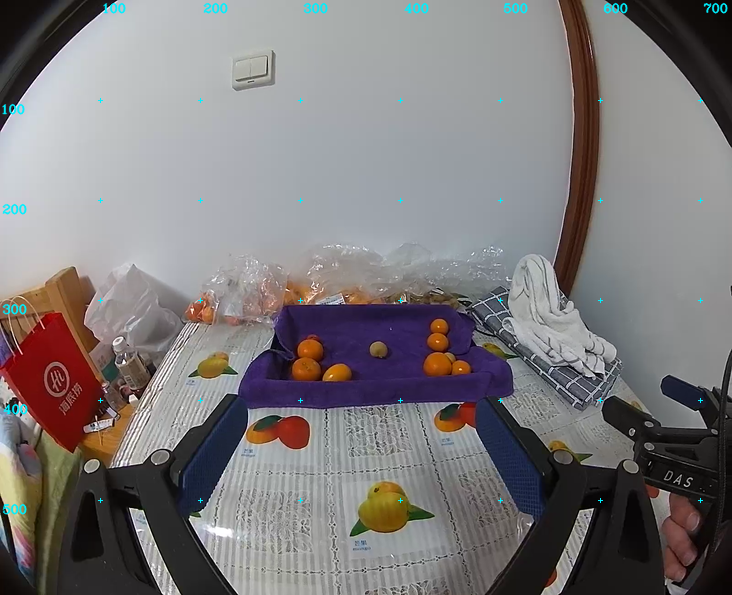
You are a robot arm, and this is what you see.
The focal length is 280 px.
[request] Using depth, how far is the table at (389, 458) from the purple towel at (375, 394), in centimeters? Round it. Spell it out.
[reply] Nine centimetres.
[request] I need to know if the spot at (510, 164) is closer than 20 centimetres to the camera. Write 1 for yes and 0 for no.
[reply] 0
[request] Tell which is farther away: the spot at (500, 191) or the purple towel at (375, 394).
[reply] The spot at (500, 191).
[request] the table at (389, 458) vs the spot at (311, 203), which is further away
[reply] The spot at (311, 203).
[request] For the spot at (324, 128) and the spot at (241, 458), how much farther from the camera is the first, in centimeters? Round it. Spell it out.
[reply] Eighteen centimetres.
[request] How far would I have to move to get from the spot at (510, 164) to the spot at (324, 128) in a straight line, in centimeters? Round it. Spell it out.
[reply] Forty-three centimetres.
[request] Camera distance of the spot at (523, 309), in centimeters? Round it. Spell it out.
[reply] Fifty-one centimetres.
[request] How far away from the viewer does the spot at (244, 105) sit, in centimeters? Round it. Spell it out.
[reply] Forty-two centimetres.
